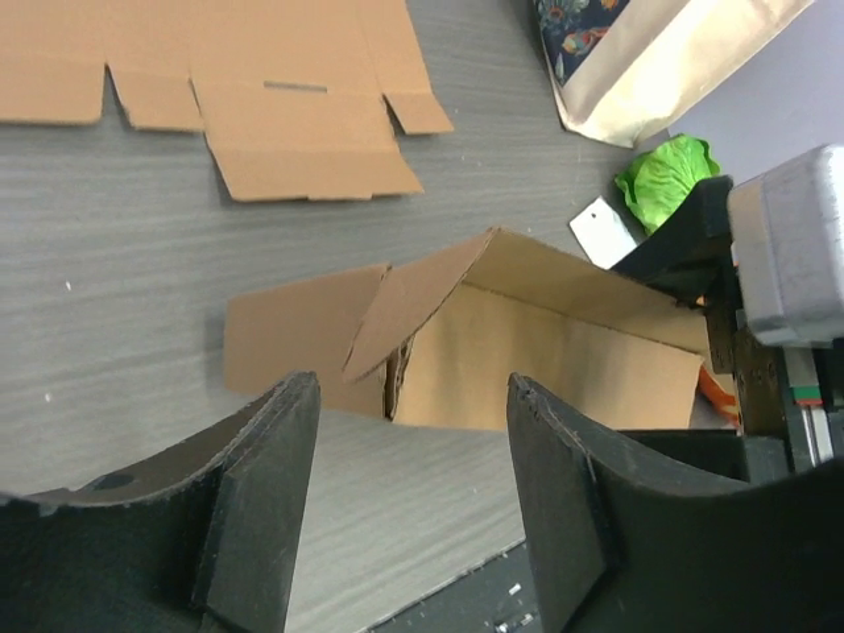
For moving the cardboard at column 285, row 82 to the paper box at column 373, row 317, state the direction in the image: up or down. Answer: Down
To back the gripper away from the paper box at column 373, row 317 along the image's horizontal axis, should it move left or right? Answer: Right
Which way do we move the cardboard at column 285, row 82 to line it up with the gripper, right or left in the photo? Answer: Right
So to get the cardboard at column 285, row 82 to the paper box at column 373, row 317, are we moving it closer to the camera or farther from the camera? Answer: Closer
